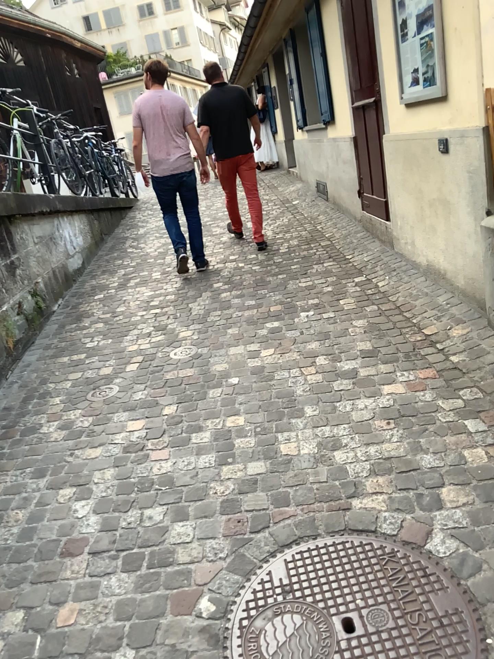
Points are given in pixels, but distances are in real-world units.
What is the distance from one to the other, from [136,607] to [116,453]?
93 cm

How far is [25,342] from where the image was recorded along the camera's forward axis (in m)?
4.17

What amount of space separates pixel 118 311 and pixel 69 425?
5.52ft

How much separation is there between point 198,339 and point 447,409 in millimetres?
1763

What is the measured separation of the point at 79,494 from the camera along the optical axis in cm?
235

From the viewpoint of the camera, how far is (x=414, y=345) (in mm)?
3084

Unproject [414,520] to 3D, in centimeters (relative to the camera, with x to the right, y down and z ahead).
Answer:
(58, 67, 191)

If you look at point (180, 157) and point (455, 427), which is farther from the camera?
point (180, 157)

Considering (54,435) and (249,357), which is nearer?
(54,435)

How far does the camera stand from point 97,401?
3117 millimetres

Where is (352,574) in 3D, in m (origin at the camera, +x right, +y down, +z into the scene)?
(0.33, 0.79, 1.74)

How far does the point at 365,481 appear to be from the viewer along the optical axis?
213 centimetres

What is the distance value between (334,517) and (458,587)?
478mm

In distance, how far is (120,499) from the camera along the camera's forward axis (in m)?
2.28

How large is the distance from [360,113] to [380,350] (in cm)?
256

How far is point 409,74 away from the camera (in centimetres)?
344

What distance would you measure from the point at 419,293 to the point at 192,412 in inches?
71.9

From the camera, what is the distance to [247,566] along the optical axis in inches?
72.8

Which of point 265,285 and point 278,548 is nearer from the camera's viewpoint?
point 278,548

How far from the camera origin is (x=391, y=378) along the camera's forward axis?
281 centimetres

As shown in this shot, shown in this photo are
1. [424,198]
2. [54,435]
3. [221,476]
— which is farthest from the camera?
[424,198]

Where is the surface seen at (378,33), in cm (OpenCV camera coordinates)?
(95, -215, 400)

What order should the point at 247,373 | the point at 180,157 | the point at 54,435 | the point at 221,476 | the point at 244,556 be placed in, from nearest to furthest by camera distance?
the point at 244,556
the point at 221,476
the point at 54,435
the point at 247,373
the point at 180,157
